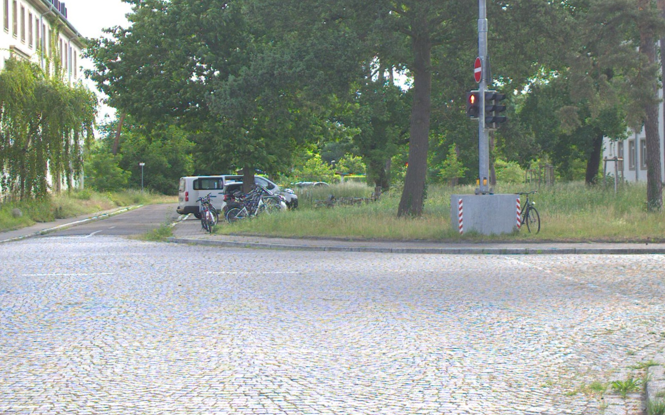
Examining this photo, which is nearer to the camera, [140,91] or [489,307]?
[489,307]

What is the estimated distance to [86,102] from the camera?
63.1 meters

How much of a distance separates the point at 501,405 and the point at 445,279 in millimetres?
11763

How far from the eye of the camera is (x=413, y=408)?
9.67 m

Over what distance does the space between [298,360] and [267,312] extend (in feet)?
14.2

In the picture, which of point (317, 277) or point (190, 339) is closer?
point (190, 339)

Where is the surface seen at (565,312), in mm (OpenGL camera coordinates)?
(2642, -1187, -16513)

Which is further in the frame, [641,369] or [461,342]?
[461,342]

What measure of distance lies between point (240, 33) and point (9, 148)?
1548 centimetres

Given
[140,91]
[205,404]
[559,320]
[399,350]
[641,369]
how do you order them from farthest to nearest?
[140,91]
[559,320]
[399,350]
[641,369]
[205,404]

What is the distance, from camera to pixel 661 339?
1427 centimetres

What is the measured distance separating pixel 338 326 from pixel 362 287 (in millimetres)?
5165

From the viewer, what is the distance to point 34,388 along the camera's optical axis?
10.5 meters

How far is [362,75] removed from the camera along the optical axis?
37.1 meters

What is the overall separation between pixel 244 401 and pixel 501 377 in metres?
2.28

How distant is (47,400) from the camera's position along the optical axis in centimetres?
996

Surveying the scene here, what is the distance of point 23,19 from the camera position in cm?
7432

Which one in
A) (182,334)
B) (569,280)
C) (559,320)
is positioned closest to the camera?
(182,334)

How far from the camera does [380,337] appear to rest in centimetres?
1388

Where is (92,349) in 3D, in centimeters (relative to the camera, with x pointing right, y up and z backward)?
(-214, -126, -1287)

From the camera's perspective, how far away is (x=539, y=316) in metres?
16.1

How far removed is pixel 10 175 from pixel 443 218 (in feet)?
93.9

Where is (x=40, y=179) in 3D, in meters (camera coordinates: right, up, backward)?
(-12.66, 1.20, -62.59)
